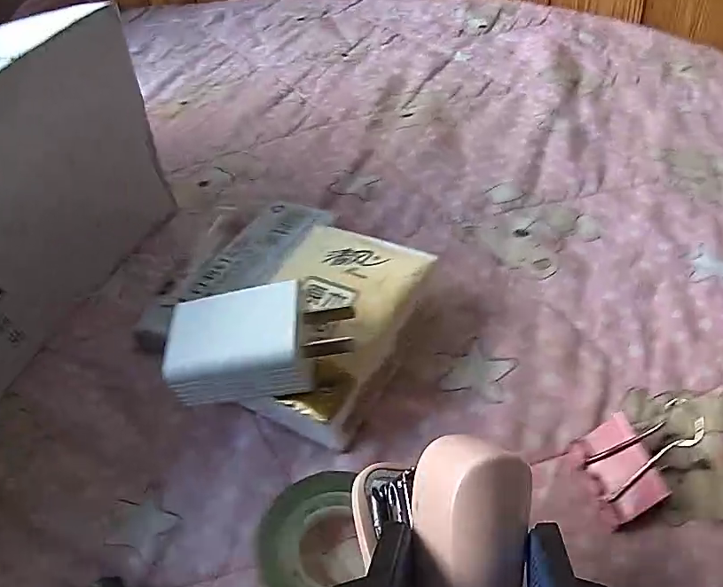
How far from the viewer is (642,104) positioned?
0.33 m

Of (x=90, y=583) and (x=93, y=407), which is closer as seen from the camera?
(x=90, y=583)

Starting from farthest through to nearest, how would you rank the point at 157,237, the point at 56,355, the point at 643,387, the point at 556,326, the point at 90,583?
the point at 157,237
the point at 56,355
the point at 556,326
the point at 643,387
the point at 90,583

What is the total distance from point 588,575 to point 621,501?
0.083 ft

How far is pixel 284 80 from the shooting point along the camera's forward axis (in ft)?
1.27

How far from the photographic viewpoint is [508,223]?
243mm

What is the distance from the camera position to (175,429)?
18.8 centimetres

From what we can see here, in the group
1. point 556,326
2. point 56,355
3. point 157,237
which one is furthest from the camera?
point 157,237

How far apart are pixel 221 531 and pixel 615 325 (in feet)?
0.53

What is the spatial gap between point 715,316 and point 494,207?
113mm

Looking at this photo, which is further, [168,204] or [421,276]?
[168,204]

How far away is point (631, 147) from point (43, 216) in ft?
1.01

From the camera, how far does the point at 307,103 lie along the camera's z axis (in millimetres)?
354

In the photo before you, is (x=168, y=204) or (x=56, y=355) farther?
(x=168, y=204)

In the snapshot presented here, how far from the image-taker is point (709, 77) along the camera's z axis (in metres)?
0.37

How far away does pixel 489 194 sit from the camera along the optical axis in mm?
260

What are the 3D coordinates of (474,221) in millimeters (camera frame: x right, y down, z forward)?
(51, -34, 246)

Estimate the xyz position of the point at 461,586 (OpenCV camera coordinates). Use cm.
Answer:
(2.0, 6.1, 10.1)

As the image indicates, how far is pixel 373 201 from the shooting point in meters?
0.26

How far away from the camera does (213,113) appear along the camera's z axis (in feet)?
1.20

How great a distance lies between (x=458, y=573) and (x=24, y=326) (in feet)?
0.70

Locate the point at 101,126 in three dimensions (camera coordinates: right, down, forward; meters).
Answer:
(-0.120, -0.079, 0.221)

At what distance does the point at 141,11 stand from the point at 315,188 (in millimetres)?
594
